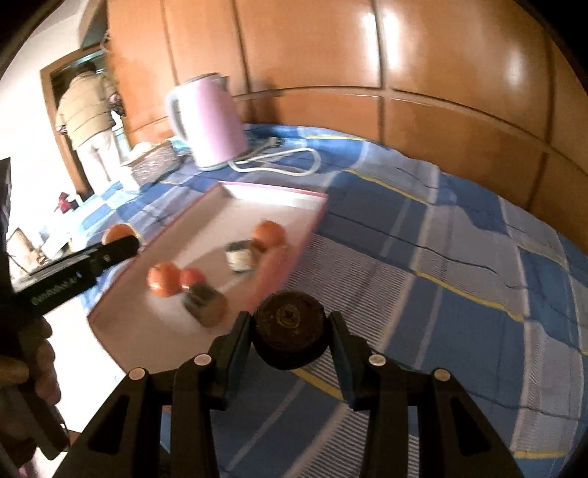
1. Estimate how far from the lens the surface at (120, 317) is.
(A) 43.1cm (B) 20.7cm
(B) 20.7cm
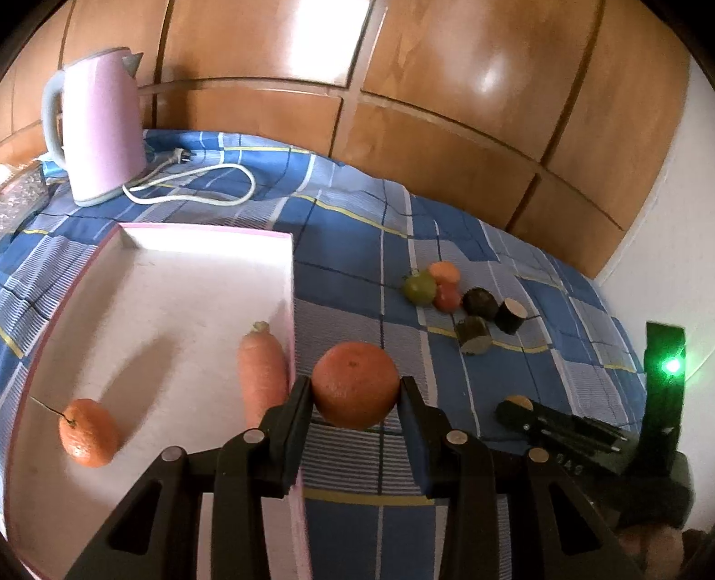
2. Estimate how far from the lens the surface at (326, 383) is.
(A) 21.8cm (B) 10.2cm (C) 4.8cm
(B) 10.2cm
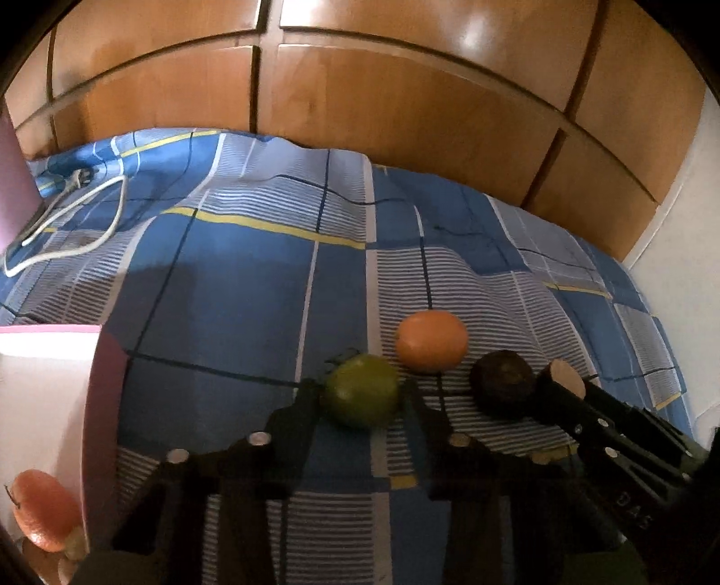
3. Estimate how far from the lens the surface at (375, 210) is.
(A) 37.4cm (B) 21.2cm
(B) 21.2cm
